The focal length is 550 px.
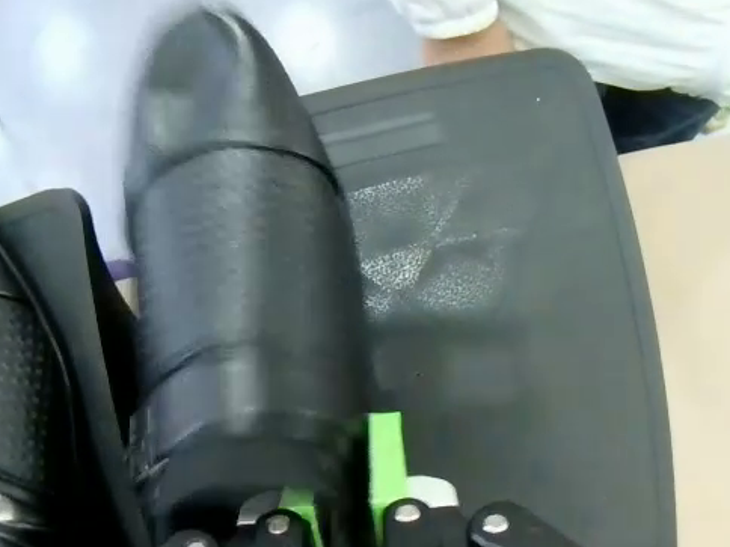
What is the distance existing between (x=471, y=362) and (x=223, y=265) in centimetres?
12.4

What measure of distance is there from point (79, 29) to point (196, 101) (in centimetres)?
193.3

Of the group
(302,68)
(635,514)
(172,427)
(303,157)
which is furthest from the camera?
(302,68)

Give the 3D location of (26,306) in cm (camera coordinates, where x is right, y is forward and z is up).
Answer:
(-14.7, 20.7, -1.3)

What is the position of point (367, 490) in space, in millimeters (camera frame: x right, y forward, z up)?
(1, 122, -51)

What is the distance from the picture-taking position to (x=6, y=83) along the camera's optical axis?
5.193 ft

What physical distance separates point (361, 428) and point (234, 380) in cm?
3.3

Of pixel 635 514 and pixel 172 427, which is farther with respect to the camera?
pixel 635 514

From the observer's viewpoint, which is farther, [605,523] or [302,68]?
[302,68]

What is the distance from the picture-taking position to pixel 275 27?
1502 mm

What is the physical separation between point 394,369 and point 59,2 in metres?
2.150

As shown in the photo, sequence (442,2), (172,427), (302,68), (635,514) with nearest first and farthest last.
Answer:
(172,427), (635,514), (442,2), (302,68)

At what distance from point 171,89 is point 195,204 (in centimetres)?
3.6

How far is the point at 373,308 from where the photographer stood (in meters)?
0.217

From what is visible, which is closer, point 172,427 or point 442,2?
point 172,427

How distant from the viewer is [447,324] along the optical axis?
216 millimetres

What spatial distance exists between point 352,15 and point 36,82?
3.555 feet

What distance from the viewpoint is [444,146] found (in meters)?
0.220

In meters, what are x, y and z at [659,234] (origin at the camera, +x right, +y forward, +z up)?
(0.190, 0.319, 0.027)

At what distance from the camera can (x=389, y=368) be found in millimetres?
216

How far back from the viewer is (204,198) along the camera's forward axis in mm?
128

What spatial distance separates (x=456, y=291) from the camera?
0.711 ft

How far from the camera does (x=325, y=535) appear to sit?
107mm
